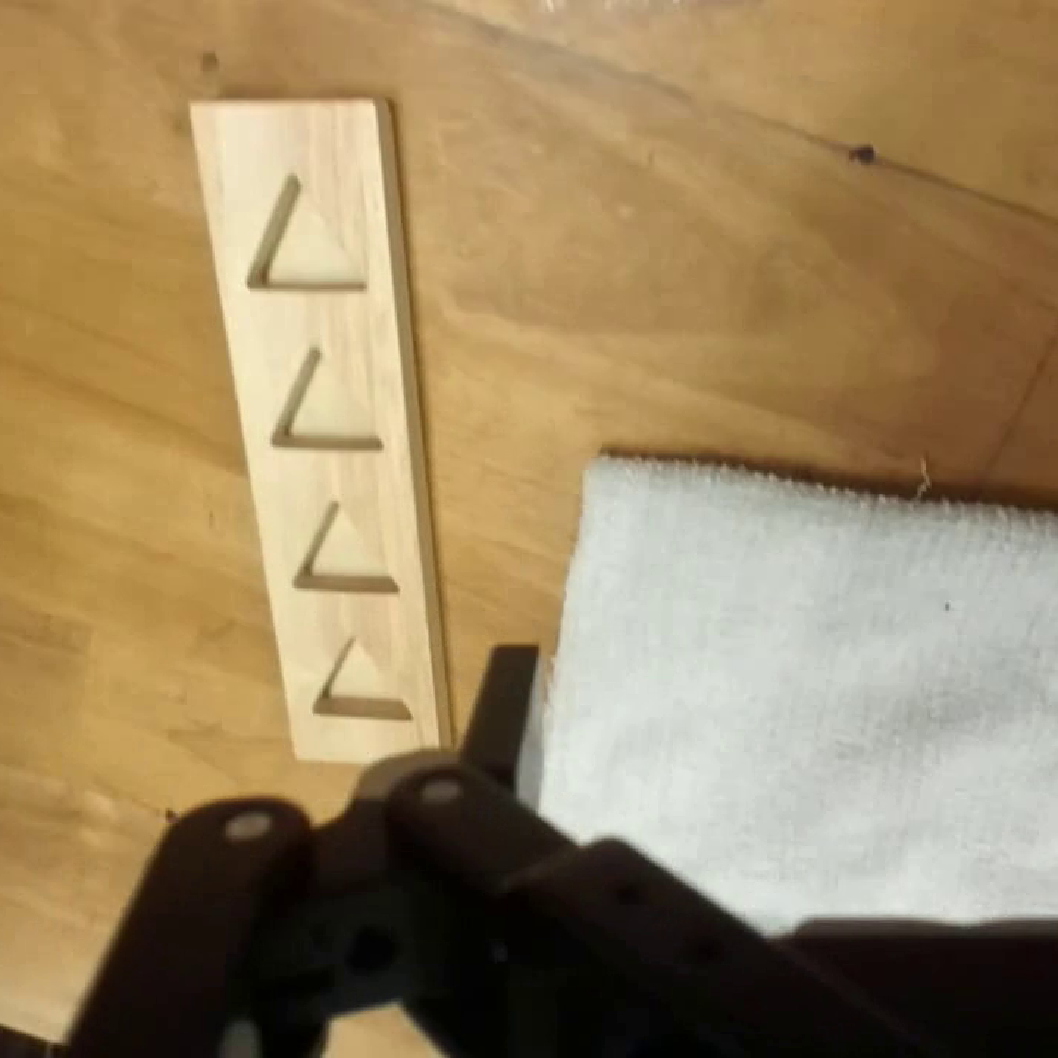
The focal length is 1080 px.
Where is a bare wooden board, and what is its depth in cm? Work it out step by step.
Location: (326, 478)
Edge pixels: (243, 438), (418, 411)
Size in pixels = √((418 - 243)² + (438 - 411)²) = 177 px
Actual size ≈ 5.7 cm
Depth = focal length · actual size / size in pixels = 1080 · 5.7 / 177 = 34.8 cm
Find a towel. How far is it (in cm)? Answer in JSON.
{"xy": [861, 689], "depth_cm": 33.7}
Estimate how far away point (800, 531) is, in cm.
31.9
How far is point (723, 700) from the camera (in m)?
0.346
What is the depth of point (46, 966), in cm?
46.4
